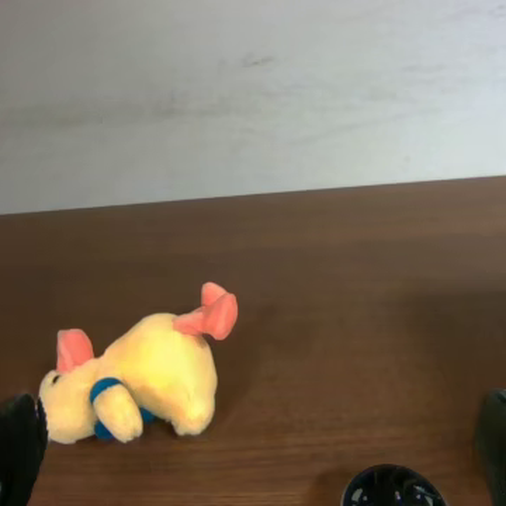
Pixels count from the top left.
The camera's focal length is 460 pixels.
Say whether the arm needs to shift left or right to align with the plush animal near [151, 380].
Left
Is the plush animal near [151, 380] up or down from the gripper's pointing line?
Down
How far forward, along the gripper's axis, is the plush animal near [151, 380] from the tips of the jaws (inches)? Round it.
About 6 inches
